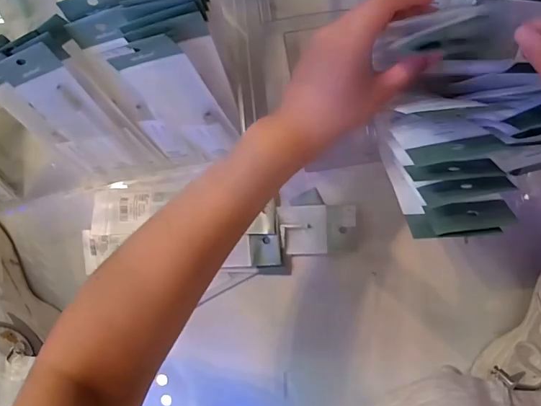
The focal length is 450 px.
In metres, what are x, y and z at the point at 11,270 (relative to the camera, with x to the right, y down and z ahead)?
(-0.305, 0.062, 0.452)

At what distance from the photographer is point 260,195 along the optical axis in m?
0.285

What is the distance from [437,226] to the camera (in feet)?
0.822

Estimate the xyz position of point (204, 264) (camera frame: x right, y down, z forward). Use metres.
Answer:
(-0.041, 0.036, 0.268)

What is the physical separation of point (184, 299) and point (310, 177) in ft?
0.708

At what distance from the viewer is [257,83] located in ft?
1.382

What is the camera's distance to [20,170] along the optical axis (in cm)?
45.3

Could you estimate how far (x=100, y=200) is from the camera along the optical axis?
450 mm

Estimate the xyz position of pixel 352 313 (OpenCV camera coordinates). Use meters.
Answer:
(0.087, 0.117, 0.455)

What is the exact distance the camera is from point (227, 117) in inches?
13.75

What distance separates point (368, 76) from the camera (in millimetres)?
273

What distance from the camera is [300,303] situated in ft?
1.508

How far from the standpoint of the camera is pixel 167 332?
0.253 metres
